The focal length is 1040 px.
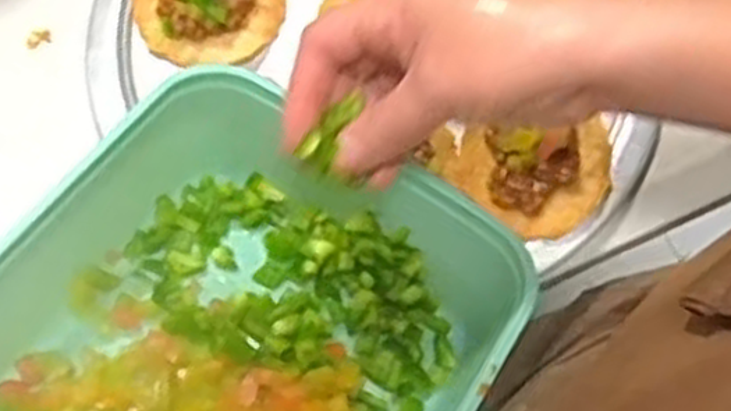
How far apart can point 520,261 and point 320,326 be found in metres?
0.096

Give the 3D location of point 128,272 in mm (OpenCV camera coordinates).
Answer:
(-108, 31, 484)

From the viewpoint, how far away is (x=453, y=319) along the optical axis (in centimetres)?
49.6

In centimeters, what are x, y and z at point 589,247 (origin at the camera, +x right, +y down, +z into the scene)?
(11.9, 2.2, 54.5)

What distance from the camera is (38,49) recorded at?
590mm

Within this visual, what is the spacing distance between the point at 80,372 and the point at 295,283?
10.4 centimetres

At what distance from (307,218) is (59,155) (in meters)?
0.154

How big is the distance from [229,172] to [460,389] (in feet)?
0.512

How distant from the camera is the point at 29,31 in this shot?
592 millimetres

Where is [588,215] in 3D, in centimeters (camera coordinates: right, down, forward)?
(11.7, 0.5, 54.0)

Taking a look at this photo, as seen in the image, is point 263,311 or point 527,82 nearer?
point 527,82

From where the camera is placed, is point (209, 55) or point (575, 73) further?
point (209, 55)

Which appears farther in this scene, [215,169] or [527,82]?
[215,169]

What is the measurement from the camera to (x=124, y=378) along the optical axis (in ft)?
1.485

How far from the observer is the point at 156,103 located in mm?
461

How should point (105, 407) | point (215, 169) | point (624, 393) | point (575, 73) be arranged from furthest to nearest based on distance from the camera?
point (215, 169), point (105, 407), point (575, 73), point (624, 393)

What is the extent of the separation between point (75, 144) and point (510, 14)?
0.956ft

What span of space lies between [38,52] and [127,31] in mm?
53

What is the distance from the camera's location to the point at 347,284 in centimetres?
49.0

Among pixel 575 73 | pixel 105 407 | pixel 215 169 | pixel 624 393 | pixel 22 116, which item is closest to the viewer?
pixel 624 393

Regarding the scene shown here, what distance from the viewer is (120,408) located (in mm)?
445

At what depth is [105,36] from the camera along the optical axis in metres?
0.588

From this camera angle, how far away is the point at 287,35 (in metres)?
0.575
